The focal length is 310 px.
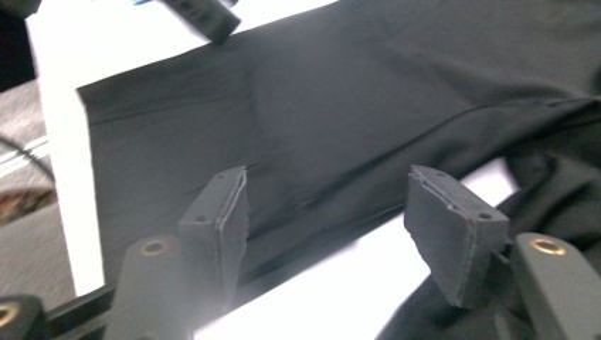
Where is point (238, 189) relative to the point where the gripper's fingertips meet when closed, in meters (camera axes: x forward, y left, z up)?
(-0.026, 0.026, 0.001)

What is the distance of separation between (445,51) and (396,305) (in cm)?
17.4

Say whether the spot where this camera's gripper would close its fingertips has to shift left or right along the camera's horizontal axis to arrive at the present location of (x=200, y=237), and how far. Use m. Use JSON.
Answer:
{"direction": "left", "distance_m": 0.030}

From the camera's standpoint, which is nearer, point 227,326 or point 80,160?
point 227,326

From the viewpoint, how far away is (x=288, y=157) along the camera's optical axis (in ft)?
0.559

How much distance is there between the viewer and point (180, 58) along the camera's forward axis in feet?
0.749

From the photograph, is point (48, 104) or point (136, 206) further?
point (48, 104)

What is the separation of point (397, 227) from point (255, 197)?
71 mm

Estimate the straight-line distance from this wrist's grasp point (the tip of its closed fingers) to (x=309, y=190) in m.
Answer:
0.047

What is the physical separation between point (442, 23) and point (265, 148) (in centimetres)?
17.0

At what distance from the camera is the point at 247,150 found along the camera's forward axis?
6.90 inches

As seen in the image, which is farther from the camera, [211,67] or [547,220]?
[211,67]

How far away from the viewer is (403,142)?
0.563 ft

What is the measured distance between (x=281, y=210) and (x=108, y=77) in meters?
0.169

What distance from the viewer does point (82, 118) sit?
19.8 cm

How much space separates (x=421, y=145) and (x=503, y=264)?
113 millimetres

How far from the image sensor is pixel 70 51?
242 mm

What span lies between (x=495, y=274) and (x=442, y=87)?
15.5 cm

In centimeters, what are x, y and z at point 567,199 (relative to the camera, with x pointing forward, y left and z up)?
(13.7, -12.0, -1.3)

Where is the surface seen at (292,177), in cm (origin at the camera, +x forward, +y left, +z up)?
(16.4, 0.4, -0.4)

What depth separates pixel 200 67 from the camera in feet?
0.726

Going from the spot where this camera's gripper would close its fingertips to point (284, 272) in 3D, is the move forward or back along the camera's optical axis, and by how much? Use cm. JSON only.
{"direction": "forward", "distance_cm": 2.4}

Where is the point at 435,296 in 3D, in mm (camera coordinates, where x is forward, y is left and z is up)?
(125, -55, -52)

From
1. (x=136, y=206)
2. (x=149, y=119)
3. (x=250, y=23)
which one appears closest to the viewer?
(x=136, y=206)

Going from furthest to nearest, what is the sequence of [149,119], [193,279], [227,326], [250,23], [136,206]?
[250,23] → [149,119] → [136,206] → [227,326] → [193,279]

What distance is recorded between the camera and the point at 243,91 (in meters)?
0.203

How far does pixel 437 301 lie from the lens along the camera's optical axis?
0.406 ft
